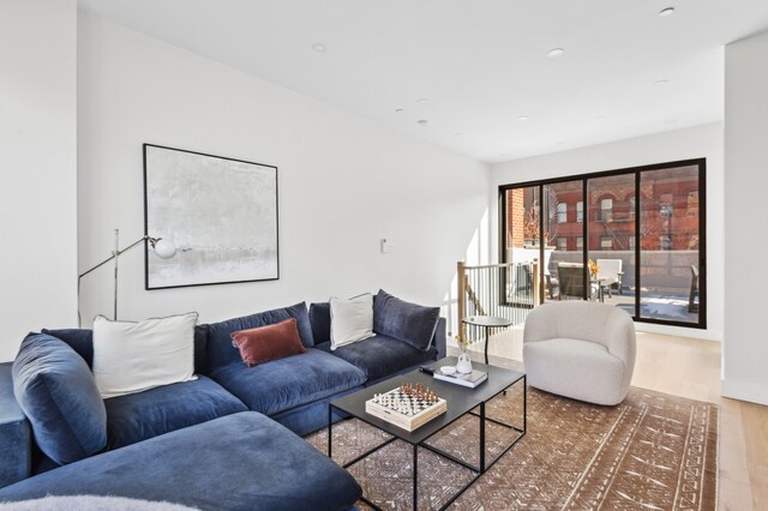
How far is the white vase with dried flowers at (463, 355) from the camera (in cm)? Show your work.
Edge pixels: (462, 324), (470, 372)
Actual span ≈ 32.4 cm
Span in pixels = √((470 - 462)² + (372 - 324)²) = 49 px
Focal length ≈ 380 px
Depth = focal length · actual span / span in pixels = 380 · 32.4 / 49 = 251.3 cm
